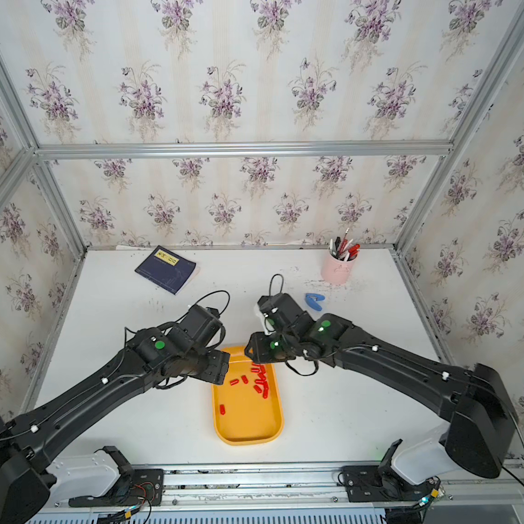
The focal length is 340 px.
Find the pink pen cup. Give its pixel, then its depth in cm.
(334, 272), 106.7 cm
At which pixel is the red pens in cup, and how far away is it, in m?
(343, 248), 1.086 m
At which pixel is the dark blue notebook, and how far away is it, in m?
(173, 272), 1.143 m
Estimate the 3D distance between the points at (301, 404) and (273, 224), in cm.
61.3
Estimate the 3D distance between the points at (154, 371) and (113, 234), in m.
0.835
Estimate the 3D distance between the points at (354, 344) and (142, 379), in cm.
33.3
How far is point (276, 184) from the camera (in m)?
1.083
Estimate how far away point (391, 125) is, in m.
0.948
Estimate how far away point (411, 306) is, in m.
1.080
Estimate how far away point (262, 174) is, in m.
1.065
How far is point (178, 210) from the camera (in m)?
1.149
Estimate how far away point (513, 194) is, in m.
0.820
